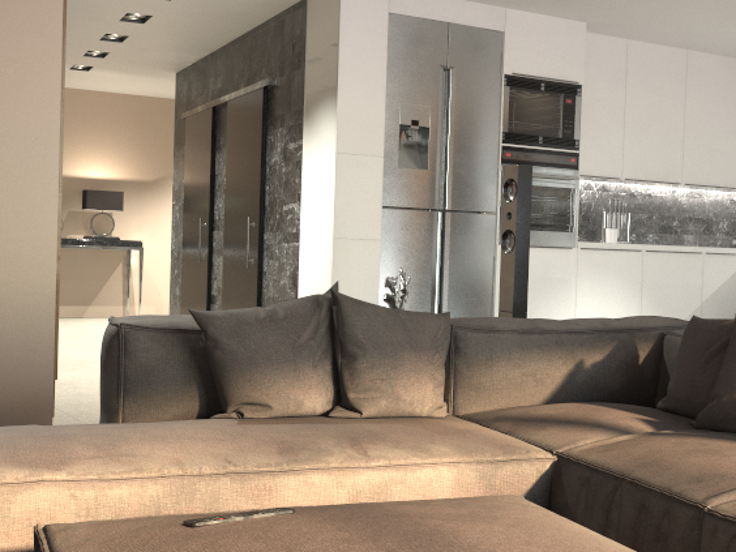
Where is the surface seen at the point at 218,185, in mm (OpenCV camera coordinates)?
(-1216, -739, 9527)

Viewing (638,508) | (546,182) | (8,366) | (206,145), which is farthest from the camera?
(206,145)

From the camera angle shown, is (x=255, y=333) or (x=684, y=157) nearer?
(x=255, y=333)

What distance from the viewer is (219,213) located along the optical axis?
9.47 m

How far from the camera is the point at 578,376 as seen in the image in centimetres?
389

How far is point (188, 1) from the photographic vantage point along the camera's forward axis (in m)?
7.76

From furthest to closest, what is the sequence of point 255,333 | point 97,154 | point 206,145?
point 97,154 > point 206,145 > point 255,333

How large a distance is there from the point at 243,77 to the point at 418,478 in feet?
20.8

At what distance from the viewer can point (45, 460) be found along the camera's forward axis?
9.09 feet

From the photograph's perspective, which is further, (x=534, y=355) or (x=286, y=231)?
(x=286, y=231)

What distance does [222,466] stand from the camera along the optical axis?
111 inches

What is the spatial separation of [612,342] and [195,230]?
6.59 m

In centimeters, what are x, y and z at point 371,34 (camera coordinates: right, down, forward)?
(3, -146, 694)

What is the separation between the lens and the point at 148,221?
13.2 m

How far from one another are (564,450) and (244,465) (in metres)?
0.89

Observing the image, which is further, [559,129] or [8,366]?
[559,129]

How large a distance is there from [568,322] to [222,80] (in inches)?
237

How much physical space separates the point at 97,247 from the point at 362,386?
31.5ft

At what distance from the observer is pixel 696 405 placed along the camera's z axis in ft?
11.4

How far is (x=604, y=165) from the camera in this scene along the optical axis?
324 inches

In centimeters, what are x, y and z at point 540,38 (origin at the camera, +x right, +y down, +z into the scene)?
(115, -158, 758)

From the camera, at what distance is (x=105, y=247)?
12561 millimetres

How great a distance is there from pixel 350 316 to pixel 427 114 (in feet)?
12.8
